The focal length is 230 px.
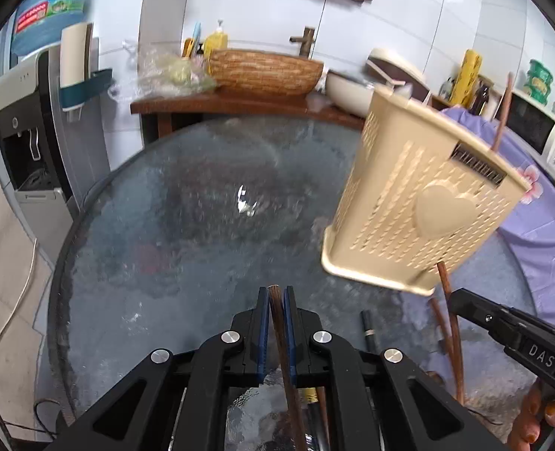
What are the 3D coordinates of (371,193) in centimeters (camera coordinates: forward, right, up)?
(14.1, 6.2, 2.1)

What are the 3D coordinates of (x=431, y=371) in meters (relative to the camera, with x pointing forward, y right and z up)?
(0.139, 0.139, -0.130)

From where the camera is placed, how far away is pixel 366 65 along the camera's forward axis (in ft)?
2.47

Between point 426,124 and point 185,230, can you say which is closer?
point 426,124

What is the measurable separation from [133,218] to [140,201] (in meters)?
0.03

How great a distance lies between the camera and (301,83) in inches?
23.45

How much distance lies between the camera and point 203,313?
0.522 feet

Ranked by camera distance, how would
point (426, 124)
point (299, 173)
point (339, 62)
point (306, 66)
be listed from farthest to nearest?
point (339, 62), point (306, 66), point (299, 173), point (426, 124)

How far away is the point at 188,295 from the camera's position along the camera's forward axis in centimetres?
16.7

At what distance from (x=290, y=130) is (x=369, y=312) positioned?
395 millimetres

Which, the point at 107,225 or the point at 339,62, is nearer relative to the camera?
the point at 107,225

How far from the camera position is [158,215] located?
222 mm

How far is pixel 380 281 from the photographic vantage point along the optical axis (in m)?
0.20

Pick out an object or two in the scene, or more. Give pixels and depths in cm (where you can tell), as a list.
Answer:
- glass bench (166, 244)
- cream utensil basket (420, 210): 13.7 cm
- textured glass table (245, 201)
- dark wooden chopstick (283, 352)

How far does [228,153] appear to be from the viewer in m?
0.34

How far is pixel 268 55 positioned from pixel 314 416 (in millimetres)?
704

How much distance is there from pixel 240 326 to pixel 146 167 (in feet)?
0.95

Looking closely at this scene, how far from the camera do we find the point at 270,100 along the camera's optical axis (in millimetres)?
603
